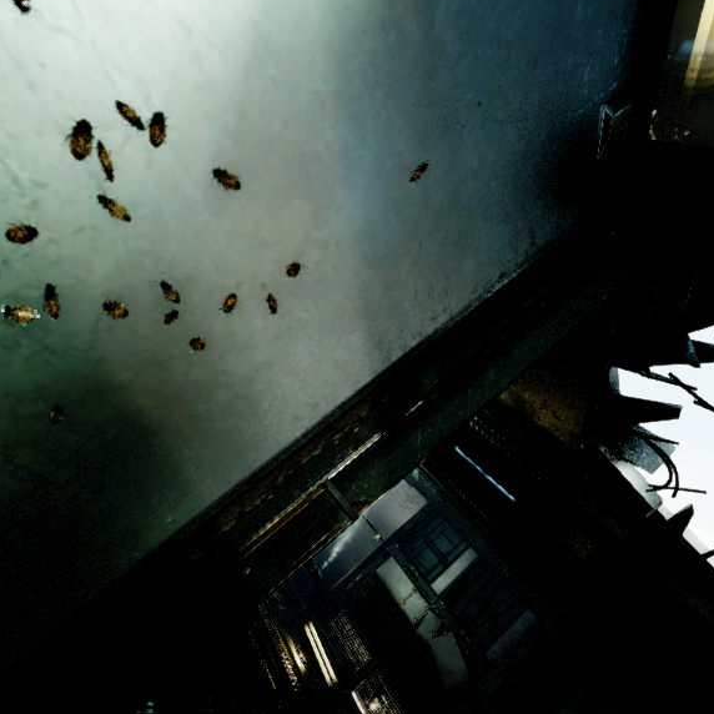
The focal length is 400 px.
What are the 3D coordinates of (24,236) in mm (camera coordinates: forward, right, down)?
(384, -318, -115)

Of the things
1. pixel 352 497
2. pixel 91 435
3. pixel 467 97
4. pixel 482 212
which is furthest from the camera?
pixel 352 497

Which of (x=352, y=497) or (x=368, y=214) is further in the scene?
(x=352, y=497)

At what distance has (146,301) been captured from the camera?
23.0 inches

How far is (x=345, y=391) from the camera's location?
93cm

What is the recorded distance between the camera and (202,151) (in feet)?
1.74

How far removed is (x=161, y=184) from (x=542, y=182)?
0.85 meters

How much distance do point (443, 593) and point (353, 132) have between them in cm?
1150

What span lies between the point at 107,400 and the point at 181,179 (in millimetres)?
353

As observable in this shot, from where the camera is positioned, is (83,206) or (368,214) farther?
(368,214)

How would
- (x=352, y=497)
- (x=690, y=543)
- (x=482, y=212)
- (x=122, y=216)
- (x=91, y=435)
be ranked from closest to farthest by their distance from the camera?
1. (x=122, y=216)
2. (x=91, y=435)
3. (x=482, y=212)
4. (x=352, y=497)
5. (x=690, y=543)

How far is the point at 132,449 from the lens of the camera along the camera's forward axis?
0.69 m

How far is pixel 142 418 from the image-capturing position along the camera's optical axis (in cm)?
67

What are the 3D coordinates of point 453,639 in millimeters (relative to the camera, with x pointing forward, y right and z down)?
(9294, 2266, 6615)

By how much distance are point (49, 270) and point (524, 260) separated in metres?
1.04

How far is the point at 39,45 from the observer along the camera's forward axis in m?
0.40

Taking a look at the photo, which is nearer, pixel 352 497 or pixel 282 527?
pixel 282 527

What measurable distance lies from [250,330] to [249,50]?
40 cm

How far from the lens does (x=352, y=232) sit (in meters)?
0.73

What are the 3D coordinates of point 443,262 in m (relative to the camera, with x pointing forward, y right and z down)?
(0.91, 0.20, -0.21)

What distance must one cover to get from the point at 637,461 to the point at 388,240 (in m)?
3.04

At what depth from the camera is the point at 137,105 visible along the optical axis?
471 millimetres

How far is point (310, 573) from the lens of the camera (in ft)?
35.4
